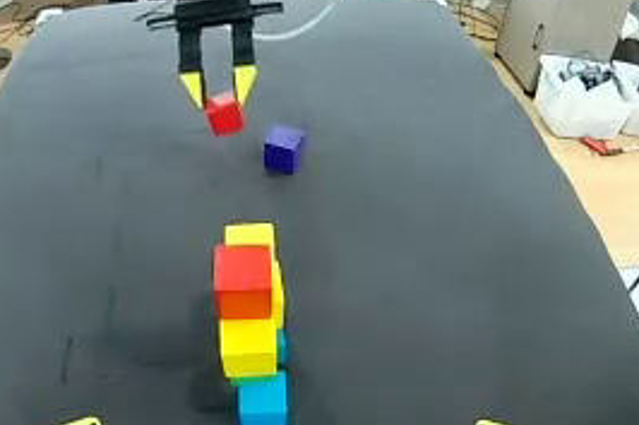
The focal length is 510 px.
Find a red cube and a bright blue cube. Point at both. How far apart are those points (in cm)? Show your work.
Red cube: pixel (243, 267), depth ≈ 26.9 cm
Bright blue cube: pixel (265, 394), depth ≈ 31.2 cm
Offset across the image ≈ 8.4 cm
Depth offset = 31.2 - 26.9 = 4.3 cm
Total distance = sqrt(offset across the image^2 + depth offset^2) = sqrt(8.4^2 + 4.3^2) = 9.4 cm
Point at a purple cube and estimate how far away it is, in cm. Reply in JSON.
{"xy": [287, 142], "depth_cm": 47.1}
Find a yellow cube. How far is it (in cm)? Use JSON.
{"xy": [248, 342], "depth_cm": 27.5}
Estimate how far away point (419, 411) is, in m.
0.339
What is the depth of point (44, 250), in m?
0.419
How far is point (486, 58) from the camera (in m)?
0.661
